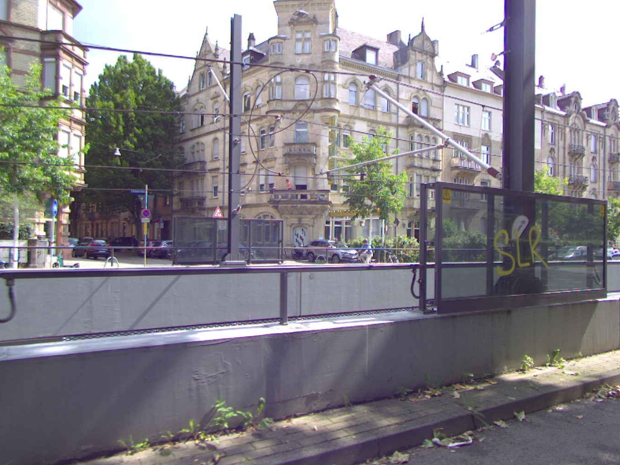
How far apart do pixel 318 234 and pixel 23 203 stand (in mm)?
20598

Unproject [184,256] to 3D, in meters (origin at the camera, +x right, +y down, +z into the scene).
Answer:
(-3.13, 0.58, 11.14)

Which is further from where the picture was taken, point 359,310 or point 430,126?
point 359,310

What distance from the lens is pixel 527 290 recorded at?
508 cm

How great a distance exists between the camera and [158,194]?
51.0m

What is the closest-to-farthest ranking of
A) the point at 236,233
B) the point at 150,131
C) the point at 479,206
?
the point at 236,233, the point at 150,131, the point at 479,206

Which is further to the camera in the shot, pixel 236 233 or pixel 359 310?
pixel 359 310

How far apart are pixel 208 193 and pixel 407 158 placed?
18.8m

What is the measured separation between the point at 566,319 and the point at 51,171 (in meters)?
17.6

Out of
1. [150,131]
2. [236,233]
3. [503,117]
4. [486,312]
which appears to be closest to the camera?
[486,312]

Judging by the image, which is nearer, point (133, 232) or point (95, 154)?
point (95, 154)

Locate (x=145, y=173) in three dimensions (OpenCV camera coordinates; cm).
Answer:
(-1490, -514, 4050)

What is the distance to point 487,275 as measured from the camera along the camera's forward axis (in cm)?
478

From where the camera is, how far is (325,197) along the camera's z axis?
35120 mm

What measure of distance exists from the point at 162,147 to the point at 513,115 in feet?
132

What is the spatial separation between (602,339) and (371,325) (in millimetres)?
8650

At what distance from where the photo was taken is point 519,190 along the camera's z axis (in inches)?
195

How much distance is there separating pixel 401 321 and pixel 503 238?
10.4m

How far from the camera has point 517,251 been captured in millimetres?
4877

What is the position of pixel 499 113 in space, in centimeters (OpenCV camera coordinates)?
(207, -127, 515)

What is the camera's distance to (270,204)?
36193 mm

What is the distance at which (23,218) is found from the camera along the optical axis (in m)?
21.7

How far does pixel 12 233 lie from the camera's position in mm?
17112
